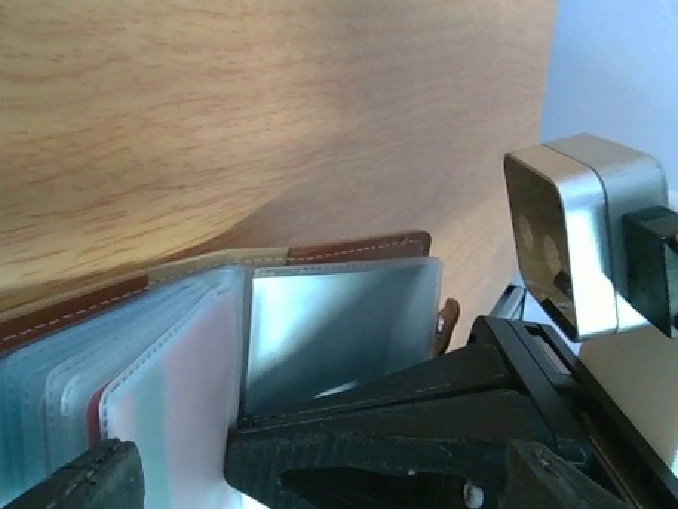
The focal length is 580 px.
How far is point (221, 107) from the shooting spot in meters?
0.14

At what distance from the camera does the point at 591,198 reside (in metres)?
0.12

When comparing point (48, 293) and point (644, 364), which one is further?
point (644, 364)

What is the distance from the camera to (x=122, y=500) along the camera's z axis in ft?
0.29

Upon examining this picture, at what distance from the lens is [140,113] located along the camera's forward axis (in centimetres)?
11.7

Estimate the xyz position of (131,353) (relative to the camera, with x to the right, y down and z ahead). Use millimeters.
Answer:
(-38, 18, 104)

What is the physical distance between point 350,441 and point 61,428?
0.239ft

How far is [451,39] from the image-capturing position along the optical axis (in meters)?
0.29

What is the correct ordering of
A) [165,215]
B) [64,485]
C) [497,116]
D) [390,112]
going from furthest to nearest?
[497,116] > [390,112] > [165,215] > [64,485]

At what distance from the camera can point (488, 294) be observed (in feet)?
1.65

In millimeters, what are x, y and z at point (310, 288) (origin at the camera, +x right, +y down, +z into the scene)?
(-8, 9, 157)

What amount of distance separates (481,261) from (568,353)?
0.28 metres

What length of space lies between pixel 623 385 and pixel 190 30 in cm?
13.7

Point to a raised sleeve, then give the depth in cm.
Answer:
(181, 422), 12.1 cm

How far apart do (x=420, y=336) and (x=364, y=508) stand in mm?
55

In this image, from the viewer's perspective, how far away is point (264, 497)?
0.498 feet

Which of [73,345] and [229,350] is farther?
[229,350]

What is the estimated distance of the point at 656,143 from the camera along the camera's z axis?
57.8 cm
